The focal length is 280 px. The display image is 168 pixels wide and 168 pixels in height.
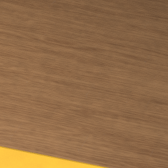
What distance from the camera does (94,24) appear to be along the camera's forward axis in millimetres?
1577

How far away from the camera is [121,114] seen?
4.097ft

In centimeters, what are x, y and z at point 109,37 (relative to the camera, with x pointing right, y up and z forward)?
(13.7, 25.1, 153.4)

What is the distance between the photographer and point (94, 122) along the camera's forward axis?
3.924 ft

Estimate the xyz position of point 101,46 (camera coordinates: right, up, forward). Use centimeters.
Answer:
(9.0, 19.2, 147.8)

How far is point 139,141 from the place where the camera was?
1.183 m

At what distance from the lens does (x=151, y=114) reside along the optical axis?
127.7 centimetres

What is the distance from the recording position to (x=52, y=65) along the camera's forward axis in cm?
134.4

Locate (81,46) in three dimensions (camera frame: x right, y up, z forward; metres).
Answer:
(-0.016, 0.190, 1.452)

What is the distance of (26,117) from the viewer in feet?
3.764

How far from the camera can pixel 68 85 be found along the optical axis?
1.289 meters

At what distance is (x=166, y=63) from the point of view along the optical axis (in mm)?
1490
